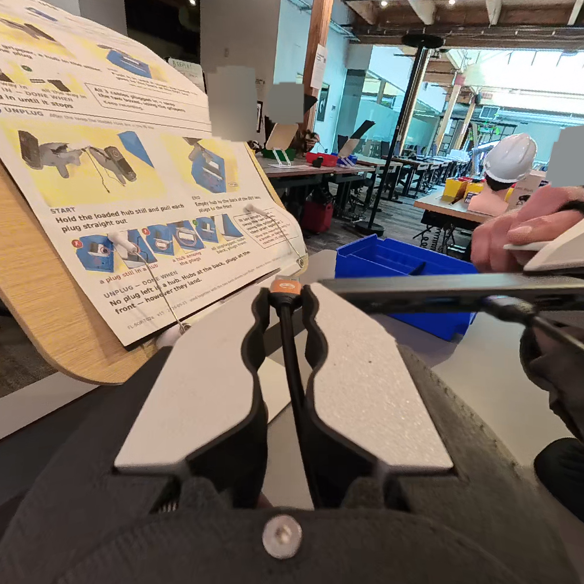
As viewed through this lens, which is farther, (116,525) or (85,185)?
(85,185)

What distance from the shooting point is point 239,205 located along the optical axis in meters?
0.38

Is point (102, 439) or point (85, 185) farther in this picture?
point (85, 185)

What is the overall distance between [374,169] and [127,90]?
165.96 inches

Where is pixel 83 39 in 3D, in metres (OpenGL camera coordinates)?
(-0.224, 0.270, -0.360)

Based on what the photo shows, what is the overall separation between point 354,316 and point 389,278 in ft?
0.20

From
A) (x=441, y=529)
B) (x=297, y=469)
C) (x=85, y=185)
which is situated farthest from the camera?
(x=297, y=469)

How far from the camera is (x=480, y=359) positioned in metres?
0.58

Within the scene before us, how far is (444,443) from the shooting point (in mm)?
65

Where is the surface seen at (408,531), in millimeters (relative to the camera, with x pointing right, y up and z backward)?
(18, -37, -47)

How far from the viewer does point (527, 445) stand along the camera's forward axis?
41.5 centimetres

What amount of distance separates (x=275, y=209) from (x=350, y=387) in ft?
1.24

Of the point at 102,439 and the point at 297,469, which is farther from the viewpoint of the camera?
the point at 297,469

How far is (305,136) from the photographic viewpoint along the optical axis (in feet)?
12.00

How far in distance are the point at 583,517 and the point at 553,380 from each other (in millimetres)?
155

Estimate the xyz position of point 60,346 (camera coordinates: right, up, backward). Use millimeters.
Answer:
(-142, -34, -191)

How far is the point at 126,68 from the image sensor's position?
1.183 ft

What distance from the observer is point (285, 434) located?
376 mm

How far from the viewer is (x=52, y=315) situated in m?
0.20

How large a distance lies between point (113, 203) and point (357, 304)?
8.72 inches

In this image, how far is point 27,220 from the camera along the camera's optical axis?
208 mm

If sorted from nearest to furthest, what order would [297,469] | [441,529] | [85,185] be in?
1. [441,529]
2. [85,185]
3. [297,469]

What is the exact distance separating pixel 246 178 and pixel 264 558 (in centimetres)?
41.5
